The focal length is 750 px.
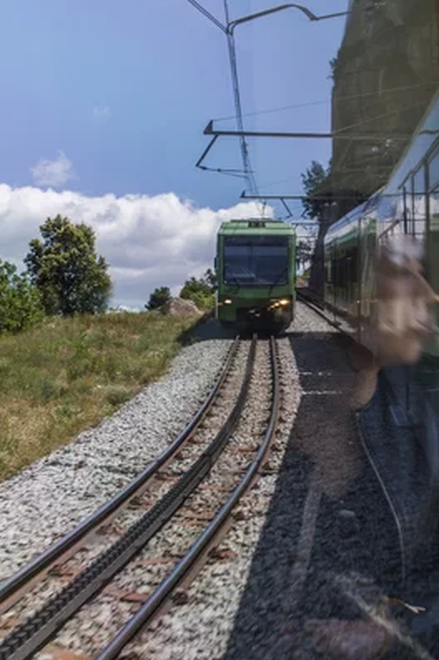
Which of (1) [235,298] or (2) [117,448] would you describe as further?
(1) [235,298]

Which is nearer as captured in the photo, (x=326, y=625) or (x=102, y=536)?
(x=326, y=625)

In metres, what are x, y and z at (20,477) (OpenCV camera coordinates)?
(-2.34, 1.75, 8.70)

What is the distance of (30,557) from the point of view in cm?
573

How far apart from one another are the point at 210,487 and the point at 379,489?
6.24 feet

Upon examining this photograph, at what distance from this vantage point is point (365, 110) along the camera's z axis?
494 cm

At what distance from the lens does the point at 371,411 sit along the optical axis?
22.0 feet

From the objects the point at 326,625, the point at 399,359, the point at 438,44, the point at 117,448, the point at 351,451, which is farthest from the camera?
the point at 117,448

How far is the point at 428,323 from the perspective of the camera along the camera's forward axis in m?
3.73

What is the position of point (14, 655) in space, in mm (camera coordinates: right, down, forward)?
(-1109, 1761, 3955)

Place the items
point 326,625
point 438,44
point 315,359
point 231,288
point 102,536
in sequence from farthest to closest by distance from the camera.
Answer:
point 231,288
point 315,359
point 102,536
point 326,625
point 438,44

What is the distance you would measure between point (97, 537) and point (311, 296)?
1424cm

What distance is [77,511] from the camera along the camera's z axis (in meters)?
7.05

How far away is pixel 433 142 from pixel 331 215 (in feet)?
23.7

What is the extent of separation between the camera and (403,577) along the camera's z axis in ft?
12.6

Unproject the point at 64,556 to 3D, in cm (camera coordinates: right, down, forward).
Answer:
(-119, 173, 564)

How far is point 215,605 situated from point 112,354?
1481 cm

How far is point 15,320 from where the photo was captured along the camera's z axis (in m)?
26.1

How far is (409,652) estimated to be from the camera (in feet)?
9.64

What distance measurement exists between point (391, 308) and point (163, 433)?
6.11 meters

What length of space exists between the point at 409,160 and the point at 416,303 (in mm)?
950

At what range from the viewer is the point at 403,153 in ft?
14.9
